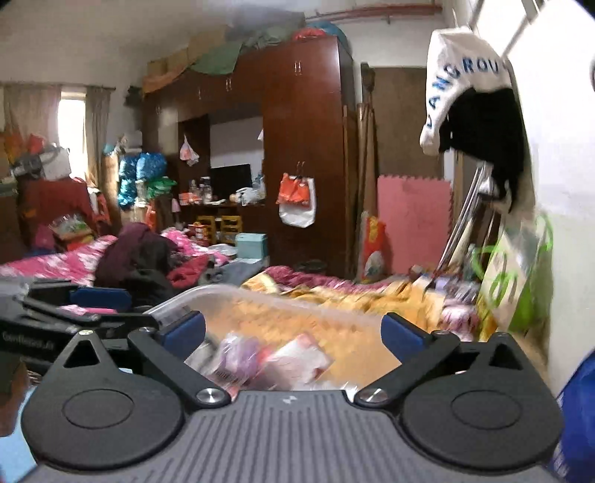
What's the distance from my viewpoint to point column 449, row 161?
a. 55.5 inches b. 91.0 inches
b
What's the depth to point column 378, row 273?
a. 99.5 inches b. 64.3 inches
a
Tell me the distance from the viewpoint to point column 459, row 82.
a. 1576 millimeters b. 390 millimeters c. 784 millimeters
c
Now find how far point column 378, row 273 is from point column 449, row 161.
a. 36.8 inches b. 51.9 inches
b
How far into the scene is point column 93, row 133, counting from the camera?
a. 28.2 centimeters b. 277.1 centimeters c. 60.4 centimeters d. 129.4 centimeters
b
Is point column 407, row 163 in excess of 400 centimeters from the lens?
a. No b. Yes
a
